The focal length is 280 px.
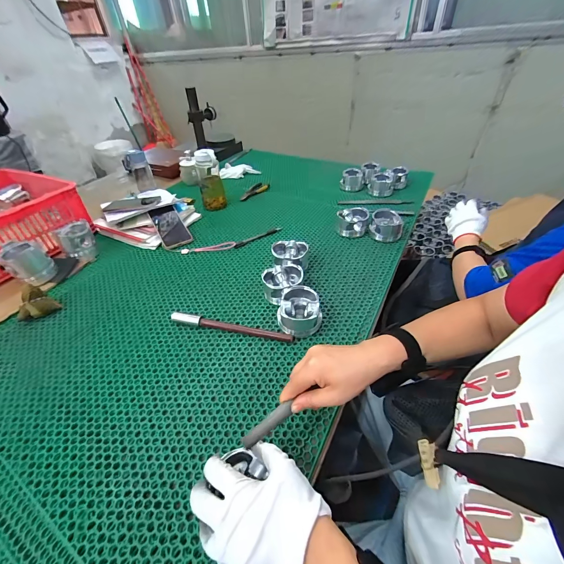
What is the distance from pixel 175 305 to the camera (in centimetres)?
59.5

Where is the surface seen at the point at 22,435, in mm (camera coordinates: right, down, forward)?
(-383, 226, 408)

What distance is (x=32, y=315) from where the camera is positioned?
56.0 centimetres

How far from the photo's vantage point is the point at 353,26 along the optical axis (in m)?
1.776

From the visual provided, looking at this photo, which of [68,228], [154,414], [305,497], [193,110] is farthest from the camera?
[193,110]

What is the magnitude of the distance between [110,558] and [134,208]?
0.780 meters

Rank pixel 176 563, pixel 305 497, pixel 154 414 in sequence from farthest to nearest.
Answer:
pixel 154 414
pixel 176 563
pixel 305 497

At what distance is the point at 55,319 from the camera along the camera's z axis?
22.95 inches

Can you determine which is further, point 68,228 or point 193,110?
point 193,110

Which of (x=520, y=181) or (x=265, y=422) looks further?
(x=520, y=181)

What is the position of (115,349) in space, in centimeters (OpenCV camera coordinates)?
(-31.0, 12.6, 51.4)

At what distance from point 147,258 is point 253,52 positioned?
84.46 inches

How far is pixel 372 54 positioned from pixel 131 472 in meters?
2.427

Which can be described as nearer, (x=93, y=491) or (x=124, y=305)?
(x=93, y=491)

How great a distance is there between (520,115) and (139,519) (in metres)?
2.517

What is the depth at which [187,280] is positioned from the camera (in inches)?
25.83

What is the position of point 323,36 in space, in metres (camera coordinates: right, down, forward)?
(0.276, -1.635, 1.842)

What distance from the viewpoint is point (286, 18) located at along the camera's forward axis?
75.02 inches

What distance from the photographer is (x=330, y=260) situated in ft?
2.260

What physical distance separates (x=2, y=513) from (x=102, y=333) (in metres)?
0.278

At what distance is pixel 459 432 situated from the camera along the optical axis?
257 mm

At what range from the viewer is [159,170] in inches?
44.77

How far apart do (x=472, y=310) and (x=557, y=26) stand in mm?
2149
